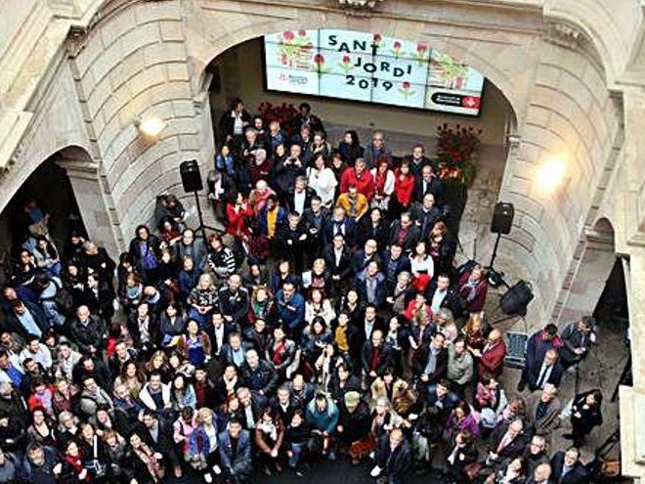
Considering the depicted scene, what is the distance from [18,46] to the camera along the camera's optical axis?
10.9 m

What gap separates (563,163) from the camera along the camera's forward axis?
42.5 ft

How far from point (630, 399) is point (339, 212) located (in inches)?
200

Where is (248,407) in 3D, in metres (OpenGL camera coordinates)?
(-0.90, -2.01, -10.93)

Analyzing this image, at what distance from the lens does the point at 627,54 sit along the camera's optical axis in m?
10.7

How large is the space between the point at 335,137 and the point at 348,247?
14.3 ft

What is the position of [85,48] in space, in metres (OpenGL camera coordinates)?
(-3.17, 2.59, -12.00)

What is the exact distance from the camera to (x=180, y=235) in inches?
525

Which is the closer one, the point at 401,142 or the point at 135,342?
the point at 135,342

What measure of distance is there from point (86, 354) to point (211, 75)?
17.8ft

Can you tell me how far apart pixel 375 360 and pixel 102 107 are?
533cm

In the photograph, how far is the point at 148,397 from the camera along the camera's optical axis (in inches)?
439

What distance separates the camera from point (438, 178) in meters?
13.8

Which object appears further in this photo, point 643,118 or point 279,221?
point 279,221

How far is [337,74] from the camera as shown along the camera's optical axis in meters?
16.3

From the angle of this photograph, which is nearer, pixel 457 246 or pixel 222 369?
pixel 222 369

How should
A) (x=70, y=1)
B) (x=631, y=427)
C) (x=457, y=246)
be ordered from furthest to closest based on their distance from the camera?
(x=457, y=246) → (x=70, y=1) → (x=631, y=427)

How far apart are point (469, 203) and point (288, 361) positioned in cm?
562

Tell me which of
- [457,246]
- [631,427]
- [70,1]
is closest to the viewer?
[631,427]

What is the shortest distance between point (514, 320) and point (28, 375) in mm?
7253

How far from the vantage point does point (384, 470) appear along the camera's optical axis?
1152cm

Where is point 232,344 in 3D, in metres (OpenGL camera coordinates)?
(-1.15, -1.31, -11.48)

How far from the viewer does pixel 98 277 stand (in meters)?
12.7
